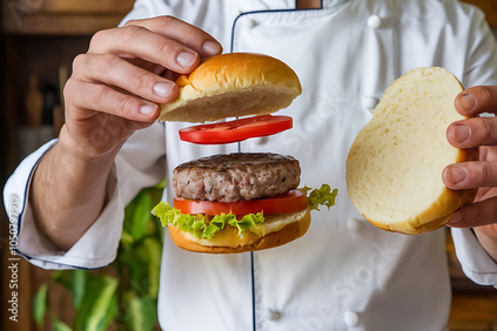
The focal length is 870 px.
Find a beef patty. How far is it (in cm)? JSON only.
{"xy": [236, 176], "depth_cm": 69.2}
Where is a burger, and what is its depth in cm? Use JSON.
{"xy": [236, 177], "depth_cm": 69.2}
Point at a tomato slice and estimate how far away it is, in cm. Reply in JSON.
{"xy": [246, 205], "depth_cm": 69.6}
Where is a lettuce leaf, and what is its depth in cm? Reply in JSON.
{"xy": [225, 220], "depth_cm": 67.4}
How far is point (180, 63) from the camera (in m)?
0.636
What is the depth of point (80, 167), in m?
0.702
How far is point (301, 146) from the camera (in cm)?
78.6
